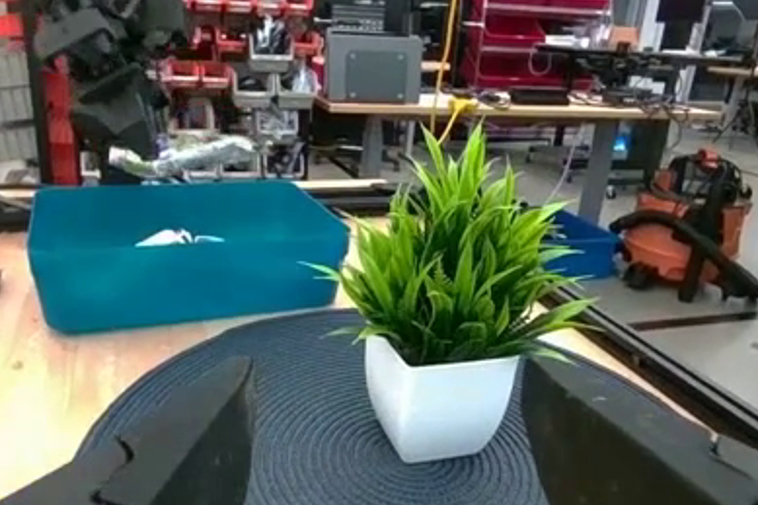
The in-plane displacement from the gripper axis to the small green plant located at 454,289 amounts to 5.1cm right and 6.2cm down.
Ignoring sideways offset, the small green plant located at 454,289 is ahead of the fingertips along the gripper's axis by 19.5cm.
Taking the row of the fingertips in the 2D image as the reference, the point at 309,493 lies below it.
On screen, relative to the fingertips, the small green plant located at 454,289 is higher.
